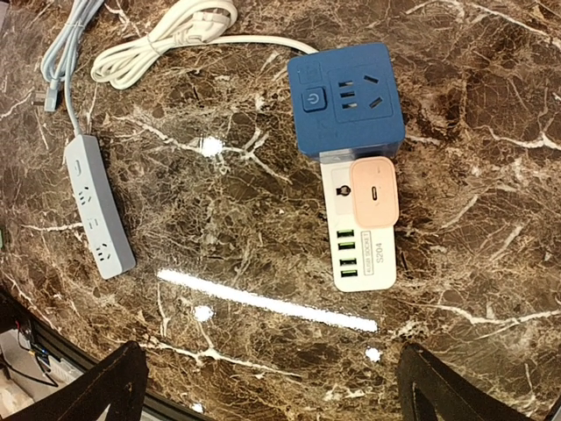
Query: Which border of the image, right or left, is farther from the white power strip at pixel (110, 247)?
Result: Right
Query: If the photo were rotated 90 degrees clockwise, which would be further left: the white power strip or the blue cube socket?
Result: The white power strip
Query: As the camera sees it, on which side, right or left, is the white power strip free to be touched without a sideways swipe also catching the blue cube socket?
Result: Left
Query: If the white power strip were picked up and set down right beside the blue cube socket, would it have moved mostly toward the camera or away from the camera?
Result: Toward the camera
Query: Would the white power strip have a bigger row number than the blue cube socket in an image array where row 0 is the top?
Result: Yes
